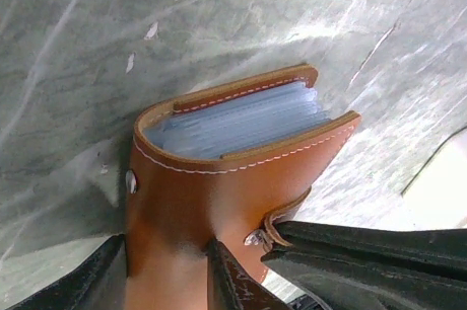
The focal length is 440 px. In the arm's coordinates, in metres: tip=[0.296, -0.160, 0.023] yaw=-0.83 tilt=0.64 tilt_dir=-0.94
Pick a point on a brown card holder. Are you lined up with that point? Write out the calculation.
Brown card holder: at (198, 199)
Going straight down, the gripper lands at: (168, 247)
Gap right in the image: about 0.005 m
Gap up in the image: about 0.035 m
Image right, in the arm's axes = (cos(yaw), sin(yaw)) = (cos(-0.83), sin(-0.83)) = (0.675, -0.738)
Image up, in the arm's axes = (-sin(yaw), cos(yaw)) = (0.738, 0.675)
Move = gap right * image right + gap up * image up = 0.005 * (0.675, -0.738) + 0.035 * (0.738, 0.675) = (0.029, 0.020) m
Target = tip + move = (0.296, -0.160) + (0.029, 0.020) = (0.325, -0.140) m
Distance to move = sqrt(0.029^2 + 0.020^2) = 0.035 m
Lined up (within 0.02 m)? 0.035 >= 0.02, so no
